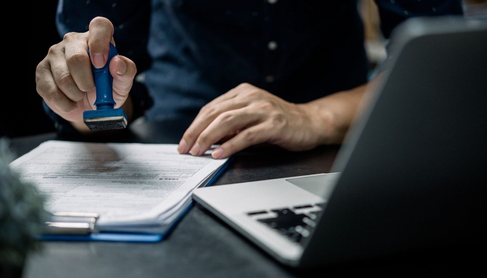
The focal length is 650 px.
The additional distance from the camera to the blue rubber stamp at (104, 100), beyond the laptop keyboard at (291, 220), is 18.1 centimetres.
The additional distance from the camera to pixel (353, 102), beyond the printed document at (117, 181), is 30.8 centimetres.
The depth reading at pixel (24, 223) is 50.5 centimetres.
